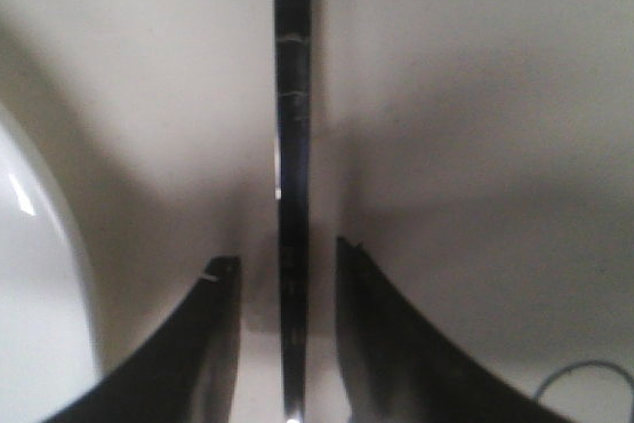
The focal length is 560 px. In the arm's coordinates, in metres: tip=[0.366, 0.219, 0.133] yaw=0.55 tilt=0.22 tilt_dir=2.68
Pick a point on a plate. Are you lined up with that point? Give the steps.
Plate: pixel (6, 345)
Where the gripper would land: (300, 276)
Offset right in the image: about -0.070 m
Offset up in the image: about -0.017 m
Image right, in the arm's axes = (cos(yaw), sin(yaw)) = (cos(0.55), sin(0.55)) = (0.853, 0.523)
Image up, in the arm's axes = (-sin(yaw), cos(yaw)) = (-0.523, 0.853)
Move = offset right * image right + offset up * image up = -0.070 * (0.853, 0.523) + (-0.017) * (-0.523, 0.853) = (-0.051, -0.051) m
Goal = tip + move = (0.366, 0.219) + (-0.051, -0.051) = (0.315, 0.168) m
Length of the move = sqrt((-0.051)^2 + (-0.051)^2) = 0.072 m
Lined up (within 0.02 m)? 0.072 >= 0.02, so no
